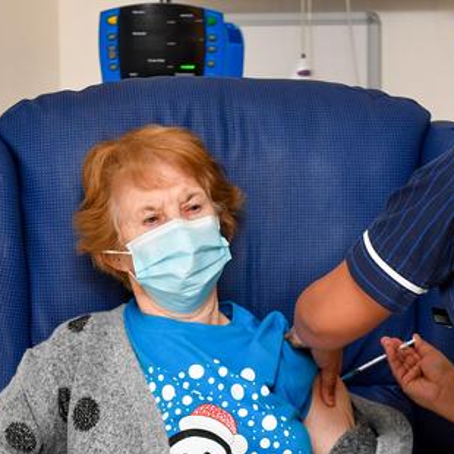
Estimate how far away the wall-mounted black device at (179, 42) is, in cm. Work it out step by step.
Opposite edges: (97, 43), (243, 38)
Physical size ≈ 27.5 cm
Apparent size = √((243 - 97)² + (43 - 38)²) = 146 px
Focal length ≈ 1180 px
Distance = focal length · physical size / apparent size = 1180 · 27.5 / 146 = 222.3 cm
